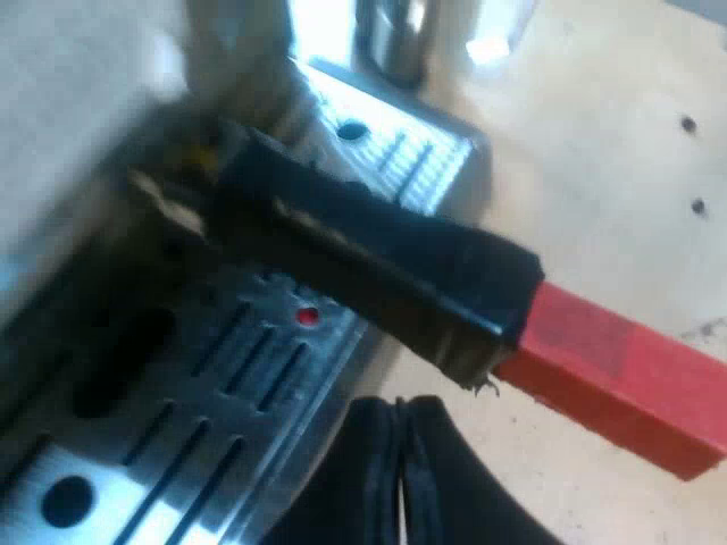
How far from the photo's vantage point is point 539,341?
129 millimetres

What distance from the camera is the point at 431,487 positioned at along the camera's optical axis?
0.086 m

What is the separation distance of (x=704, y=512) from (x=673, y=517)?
0.055ft

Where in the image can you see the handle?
(375, 256)

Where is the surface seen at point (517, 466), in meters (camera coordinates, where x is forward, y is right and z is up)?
(0.322, 0.067, -0.082)

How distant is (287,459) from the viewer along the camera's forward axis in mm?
249

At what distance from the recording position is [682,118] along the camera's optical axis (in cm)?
48.2

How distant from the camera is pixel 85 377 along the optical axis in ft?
0.835

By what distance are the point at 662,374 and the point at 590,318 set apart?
0.016 metres

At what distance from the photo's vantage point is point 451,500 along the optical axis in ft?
0.271

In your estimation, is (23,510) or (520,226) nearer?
(23,510)

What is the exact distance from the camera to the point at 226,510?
0.772 feet

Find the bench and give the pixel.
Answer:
(613, 148)

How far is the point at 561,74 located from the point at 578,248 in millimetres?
154

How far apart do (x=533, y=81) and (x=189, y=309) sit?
0.313 meters

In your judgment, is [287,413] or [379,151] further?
[379,151]

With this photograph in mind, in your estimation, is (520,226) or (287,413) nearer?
(287,413)

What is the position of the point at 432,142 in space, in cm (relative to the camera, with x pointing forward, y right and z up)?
(34.4, 3.0, 7.4)

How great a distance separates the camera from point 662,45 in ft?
1.723
